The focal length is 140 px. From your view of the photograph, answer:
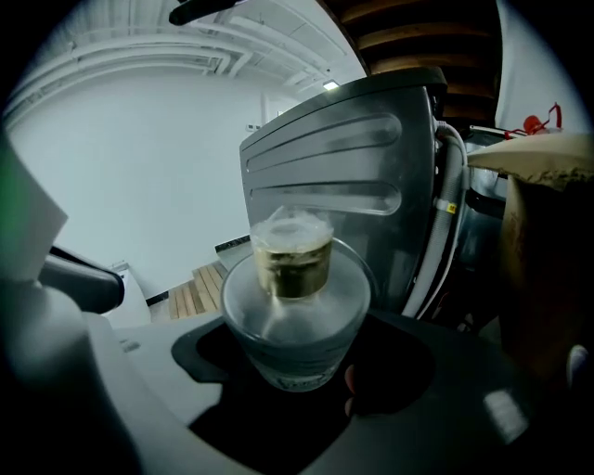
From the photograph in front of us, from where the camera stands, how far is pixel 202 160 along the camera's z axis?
125.9 cm

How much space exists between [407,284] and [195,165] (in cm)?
184.6

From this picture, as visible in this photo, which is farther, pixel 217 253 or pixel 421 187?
pixel 217 253

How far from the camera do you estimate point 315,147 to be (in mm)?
222

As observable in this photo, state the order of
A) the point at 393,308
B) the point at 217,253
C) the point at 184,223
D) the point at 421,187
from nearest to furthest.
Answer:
the point at 421,187 < the point at 393,308 < the point at 184,223 < the point at 217,253

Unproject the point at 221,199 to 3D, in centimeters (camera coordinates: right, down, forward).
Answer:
(-90.7, -43.3, 152.5)

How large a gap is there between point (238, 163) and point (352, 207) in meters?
1.794

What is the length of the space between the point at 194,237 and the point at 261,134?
1.545 m

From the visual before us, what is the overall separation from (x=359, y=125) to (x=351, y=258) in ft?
0.701

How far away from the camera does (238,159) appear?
5.051ft

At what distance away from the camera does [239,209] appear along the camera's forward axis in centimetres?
172.1

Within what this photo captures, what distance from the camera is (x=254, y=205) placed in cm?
43.9

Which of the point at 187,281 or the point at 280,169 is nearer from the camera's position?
the point at 280,169

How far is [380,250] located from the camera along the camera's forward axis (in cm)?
19.7

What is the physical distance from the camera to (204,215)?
1.426m

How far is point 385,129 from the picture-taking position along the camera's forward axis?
13.8 cm

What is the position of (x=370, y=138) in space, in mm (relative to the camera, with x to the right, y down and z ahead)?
(100, -134, 156)
